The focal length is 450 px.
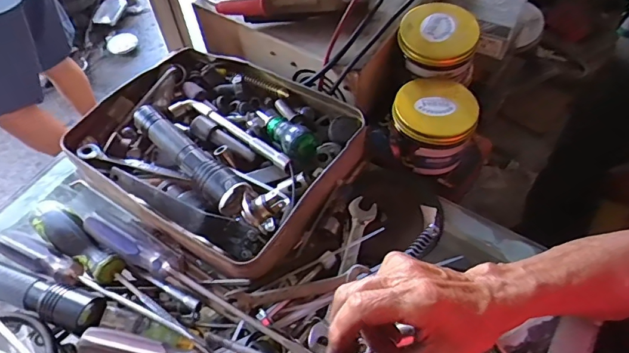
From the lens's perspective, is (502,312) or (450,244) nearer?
(502,312)

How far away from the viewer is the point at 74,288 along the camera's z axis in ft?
1.260

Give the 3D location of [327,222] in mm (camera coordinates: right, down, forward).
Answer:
(12, 42, 413)

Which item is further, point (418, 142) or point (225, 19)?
point (225, 19)

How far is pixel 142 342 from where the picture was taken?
0.352m

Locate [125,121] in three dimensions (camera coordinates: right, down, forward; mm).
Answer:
(-195, -56, 464)

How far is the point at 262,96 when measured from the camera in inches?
19.76

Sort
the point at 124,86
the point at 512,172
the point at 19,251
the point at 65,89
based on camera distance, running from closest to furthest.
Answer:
the point at 19,251 < the point at 124,86 < the point at 512,172 < the point at 65,89

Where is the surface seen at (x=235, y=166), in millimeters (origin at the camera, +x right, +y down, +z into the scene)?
(-78, -10, 443)

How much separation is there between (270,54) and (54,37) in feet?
3.493

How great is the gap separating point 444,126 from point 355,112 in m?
0.090

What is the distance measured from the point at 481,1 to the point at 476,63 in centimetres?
8.0

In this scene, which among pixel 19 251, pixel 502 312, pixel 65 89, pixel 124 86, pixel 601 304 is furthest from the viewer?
pixel 65 89

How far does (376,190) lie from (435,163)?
0.068 meters

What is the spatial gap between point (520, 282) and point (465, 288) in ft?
0.184

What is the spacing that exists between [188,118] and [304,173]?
0.498 feet

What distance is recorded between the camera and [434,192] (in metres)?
0.460

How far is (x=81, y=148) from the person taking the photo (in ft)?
1.435

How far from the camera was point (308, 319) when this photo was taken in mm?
376

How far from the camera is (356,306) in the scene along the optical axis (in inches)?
10.88

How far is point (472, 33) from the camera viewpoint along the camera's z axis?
0.443m

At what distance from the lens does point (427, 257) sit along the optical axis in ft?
1.475

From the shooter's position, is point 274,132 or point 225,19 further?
point 225,19
